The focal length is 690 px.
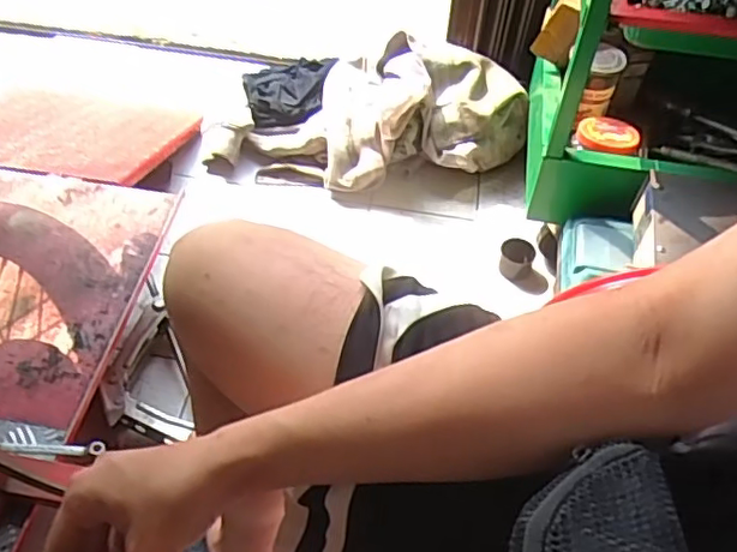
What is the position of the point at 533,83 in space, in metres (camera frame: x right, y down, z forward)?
(0.288, -0.336, 1.199)

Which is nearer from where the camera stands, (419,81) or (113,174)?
(113,174)

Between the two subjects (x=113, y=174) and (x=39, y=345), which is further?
(x=113, y=174)

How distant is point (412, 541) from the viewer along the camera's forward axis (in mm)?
465

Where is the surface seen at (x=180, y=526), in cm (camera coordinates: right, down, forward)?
(-10.3, 13.7, 37.7)

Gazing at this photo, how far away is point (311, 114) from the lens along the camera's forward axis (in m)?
1.288

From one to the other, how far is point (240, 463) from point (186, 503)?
0.037 m

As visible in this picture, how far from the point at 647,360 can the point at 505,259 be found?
0.804 m

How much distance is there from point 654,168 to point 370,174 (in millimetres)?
467

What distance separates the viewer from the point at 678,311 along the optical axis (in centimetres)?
31.9

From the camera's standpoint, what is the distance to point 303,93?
4.333 ft

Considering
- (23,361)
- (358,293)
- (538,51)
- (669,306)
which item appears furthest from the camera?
(538,51)

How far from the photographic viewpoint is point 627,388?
33.6 cm

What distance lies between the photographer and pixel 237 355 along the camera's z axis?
0.445 metres

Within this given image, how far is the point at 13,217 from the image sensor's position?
3.005 feet

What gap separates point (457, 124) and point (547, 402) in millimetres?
953

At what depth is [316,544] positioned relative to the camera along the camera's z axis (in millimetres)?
454

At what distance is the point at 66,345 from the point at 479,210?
0.737 m

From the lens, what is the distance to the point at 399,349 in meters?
0.428

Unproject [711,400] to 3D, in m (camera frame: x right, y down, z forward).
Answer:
(0.162, 0.059, 0.325)

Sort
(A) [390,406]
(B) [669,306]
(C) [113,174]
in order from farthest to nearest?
(C) [113,174] > (A) [390,406] > (B) [669,306]

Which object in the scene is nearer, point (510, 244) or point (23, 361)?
point (23, 361)

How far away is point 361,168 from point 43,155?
0.507m
